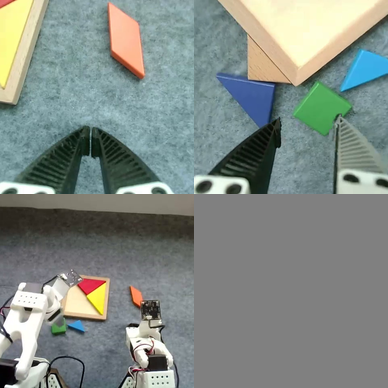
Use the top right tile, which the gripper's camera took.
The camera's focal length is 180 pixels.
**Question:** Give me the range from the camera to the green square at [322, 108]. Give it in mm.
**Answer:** Around 143 mm.

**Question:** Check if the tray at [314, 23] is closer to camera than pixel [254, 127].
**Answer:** yes

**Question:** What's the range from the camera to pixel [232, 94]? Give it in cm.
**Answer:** About 14.7 cm from the camera.

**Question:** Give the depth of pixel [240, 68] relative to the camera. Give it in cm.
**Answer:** It's roughly 14.9 cm from the lens.

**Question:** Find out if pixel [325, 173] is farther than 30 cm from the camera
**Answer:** no

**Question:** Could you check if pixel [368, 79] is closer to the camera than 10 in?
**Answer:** yes

